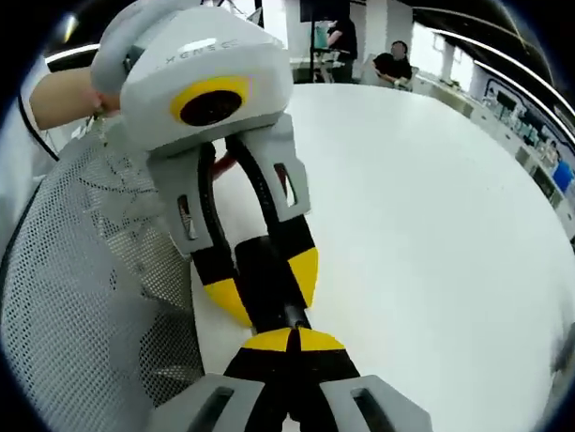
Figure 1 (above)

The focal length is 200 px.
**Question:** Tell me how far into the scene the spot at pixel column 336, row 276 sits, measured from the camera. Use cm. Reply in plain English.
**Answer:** It's 15.7 cm away.

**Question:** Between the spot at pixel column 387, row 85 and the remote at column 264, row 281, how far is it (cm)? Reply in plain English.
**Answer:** About 221.7 cm, straight-line.

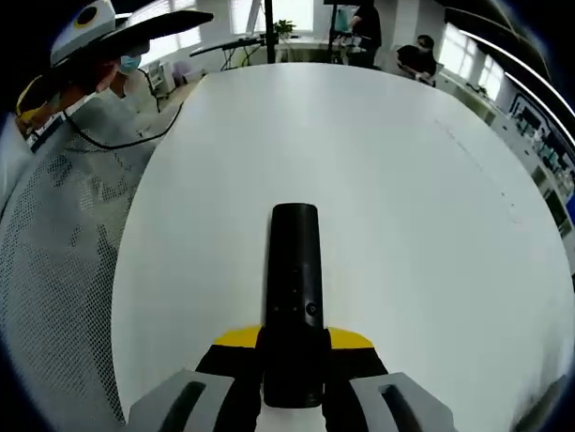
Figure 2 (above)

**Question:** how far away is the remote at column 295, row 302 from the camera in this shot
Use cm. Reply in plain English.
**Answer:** The camera is 10.7 cm from the remote at column 295, row 302.

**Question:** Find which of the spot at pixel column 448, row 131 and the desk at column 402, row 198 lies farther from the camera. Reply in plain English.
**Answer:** Looks like the spot at pixel column 448, row 131.

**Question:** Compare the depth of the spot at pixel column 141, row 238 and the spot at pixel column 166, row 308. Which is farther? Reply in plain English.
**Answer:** the spot at pixel column 141, row 238

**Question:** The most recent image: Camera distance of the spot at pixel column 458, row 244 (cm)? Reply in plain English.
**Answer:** The depth is 14.7 cm.

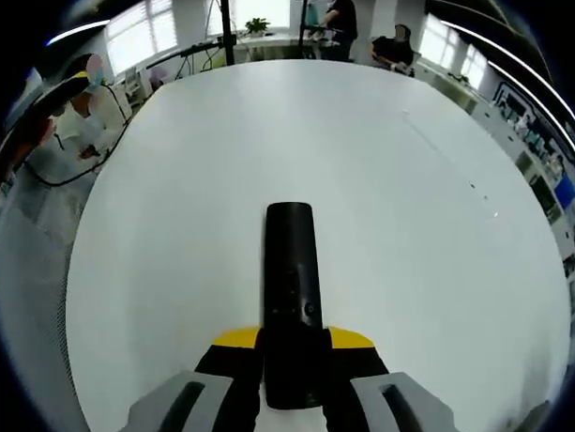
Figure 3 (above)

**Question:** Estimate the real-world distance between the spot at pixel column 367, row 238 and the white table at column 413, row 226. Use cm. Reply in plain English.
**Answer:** Looks like 5.4 cm.

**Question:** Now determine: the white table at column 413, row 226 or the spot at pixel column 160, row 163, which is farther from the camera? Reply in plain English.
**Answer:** The spot at pixel column 160, row 163, I'd say.

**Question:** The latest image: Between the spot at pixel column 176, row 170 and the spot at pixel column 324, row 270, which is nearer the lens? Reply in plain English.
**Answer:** The spot at pixel column 324, row 270 is nearer.

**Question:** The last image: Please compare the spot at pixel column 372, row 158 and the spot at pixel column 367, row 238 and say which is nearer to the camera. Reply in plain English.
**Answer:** The spot at pixel column 367, row 238 is in front.

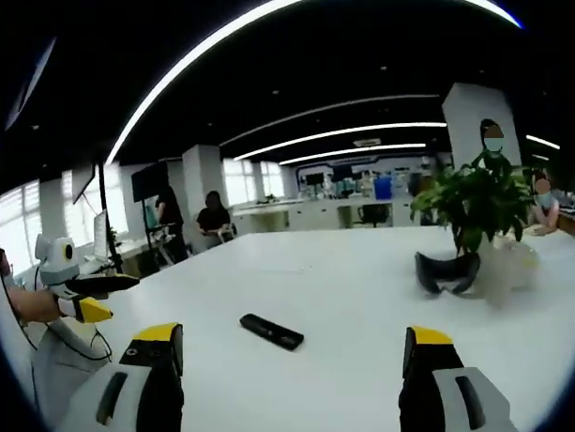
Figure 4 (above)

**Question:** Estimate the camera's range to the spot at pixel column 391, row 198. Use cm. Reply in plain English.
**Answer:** The spot at pixel column 391, row 198 sits about 273.3 cm away.

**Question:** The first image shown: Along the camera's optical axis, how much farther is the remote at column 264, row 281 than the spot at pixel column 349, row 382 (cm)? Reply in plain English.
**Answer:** Estimated 9.9 cm.

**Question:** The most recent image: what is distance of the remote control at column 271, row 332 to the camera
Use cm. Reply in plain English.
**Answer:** The depth is 31.6 cm.

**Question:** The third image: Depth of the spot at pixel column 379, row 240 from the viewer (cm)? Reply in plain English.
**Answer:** Roughly 15.3 cm.

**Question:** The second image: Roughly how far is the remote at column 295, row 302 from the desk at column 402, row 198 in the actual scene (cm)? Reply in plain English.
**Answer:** Estimated: 15.4 cm.

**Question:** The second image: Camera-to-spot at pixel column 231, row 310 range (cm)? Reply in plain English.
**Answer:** Somewhere near 12.5 cm.

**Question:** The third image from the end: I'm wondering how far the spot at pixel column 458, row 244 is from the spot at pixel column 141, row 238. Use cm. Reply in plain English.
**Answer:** It comes to 32.6 cm.

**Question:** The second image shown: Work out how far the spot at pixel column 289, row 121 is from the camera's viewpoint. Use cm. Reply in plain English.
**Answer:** It's about 26.7 cm away.

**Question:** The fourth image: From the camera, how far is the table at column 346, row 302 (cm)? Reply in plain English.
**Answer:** 39.4 cm, roughly.

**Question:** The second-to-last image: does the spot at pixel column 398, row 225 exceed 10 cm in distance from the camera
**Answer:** Yes.

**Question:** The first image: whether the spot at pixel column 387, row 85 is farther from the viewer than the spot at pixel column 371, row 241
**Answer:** Yes.

